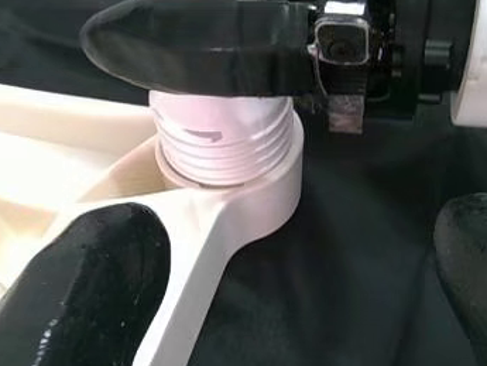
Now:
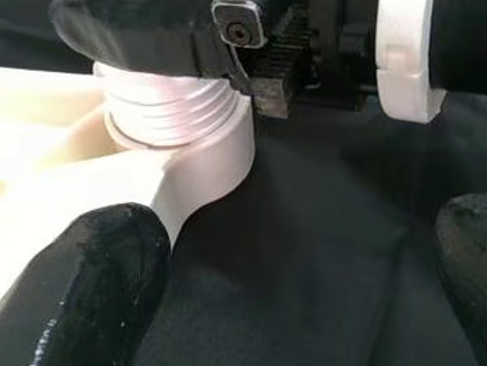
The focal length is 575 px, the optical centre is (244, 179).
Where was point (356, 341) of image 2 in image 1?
[376, 358]
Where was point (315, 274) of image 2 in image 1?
[337, 291]
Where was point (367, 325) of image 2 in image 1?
[387, 343]
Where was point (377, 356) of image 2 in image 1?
out of view
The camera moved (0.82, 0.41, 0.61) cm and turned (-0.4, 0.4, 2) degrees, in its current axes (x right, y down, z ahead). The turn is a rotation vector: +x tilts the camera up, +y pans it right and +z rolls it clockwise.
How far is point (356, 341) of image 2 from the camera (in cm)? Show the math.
Match in image 1: (376, 358)
Lens distortion: small
Without the rotation = (376, 358) rotated by (0.4, -0.4, -2) degrees = (378, 349)
Shift in x = 378 - 356 = 22 px
Pixels from centre = 378 - 244 = 134 px
Depth = (focal length × move right - pixels from centre × move ahead) / shift = (575 × 0.82 - 134 × 0.61) / 22 = (471.5 - 81.74) / 22 = 389.76 / 22 = 17.7 cm
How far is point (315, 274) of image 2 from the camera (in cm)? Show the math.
Match in image 1: (337, 291)
Lens distortion: small
Without the rotation = (337, 291) rotated by (0.4, -0.4, -2) degrees = (337, 283)
Shift in x = 337 - 315 = 22 px
Pixels from centre = 337 - 244 = 93 px
Depth = (focal length × move right - pixels from centre × move ahead) / shift = (575 × 0.82 - 93 × 0.61) / 22 = (471.5 - 56.73) / 22 = 414.77 / 22 = 18.9 cm
